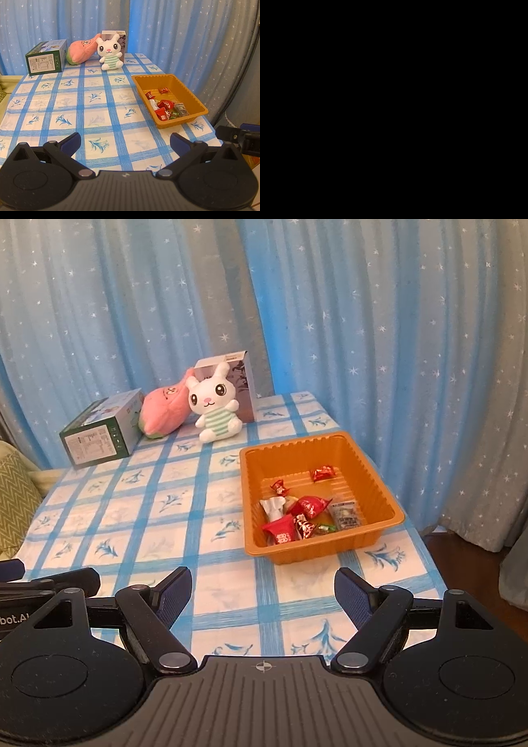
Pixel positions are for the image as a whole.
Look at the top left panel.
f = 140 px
1. What's the depth of the blue-checked table at (93,104) in this frame, in centimeters? Number only.
49.9
2. Tell me how far into the scene the orange tray at (189,93) sits, measured from the camera. (in centimeters) Number only.
51.1
3. The green box at (47,60) or the small carton at (122,40): which one is nearer the camera?
green box
4. Camera distance of the white bunny plush at (110,54), in centimeters? Number only.
65.5
5. I need to know: is the pink plush at (81,52) nearer the camera than the spot at (219,38) is? Answer yes or no.
Yes
6. What's the z-distance of the spot at (233,121) from the camera, in centimeters? Number only.
103.9
7. Along the viewing direction, how far away is the spot at (186,83), in centimeters? Number only.
116.9
